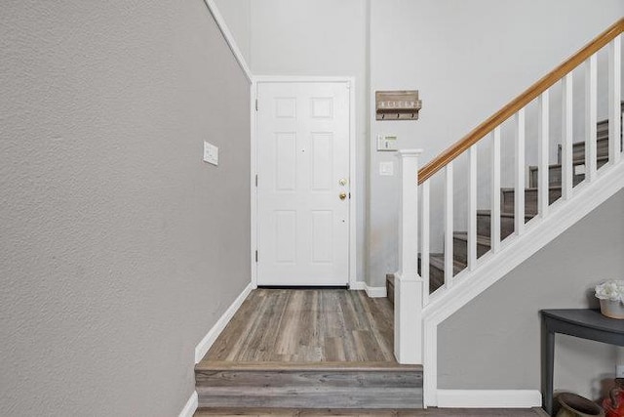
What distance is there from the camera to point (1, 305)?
0.53m

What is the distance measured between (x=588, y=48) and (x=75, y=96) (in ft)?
7.09

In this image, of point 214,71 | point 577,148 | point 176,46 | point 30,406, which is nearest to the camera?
point 30,406

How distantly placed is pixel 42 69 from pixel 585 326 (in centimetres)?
213

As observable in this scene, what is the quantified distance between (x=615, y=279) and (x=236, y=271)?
228 cm

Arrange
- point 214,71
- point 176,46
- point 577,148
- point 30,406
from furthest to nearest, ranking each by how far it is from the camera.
point 577,148
point 214,71
point 176,46
point 30,406

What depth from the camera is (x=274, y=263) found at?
2748 millimetres

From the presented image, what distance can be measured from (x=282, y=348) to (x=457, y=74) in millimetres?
2734

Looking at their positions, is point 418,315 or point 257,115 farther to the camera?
point 257,115

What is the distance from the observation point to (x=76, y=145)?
71cm

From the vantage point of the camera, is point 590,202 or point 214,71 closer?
point 590,202

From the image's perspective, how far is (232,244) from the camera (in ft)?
6.86

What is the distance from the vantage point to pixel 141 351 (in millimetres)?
965

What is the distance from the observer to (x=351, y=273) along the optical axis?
2.69m

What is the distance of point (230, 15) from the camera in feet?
6.81

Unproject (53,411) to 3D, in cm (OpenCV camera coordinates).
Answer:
(-60, 47, 63)

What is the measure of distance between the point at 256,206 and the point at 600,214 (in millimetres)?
2418

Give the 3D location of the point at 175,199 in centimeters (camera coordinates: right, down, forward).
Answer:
(-61, -4, 123)

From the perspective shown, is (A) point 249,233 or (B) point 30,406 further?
(A) point 249,233

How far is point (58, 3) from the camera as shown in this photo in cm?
66

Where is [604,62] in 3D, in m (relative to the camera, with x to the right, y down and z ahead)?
(2.71, -1.36, 2.55)

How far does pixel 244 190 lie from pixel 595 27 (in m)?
3.56

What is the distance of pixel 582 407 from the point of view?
1.33 m
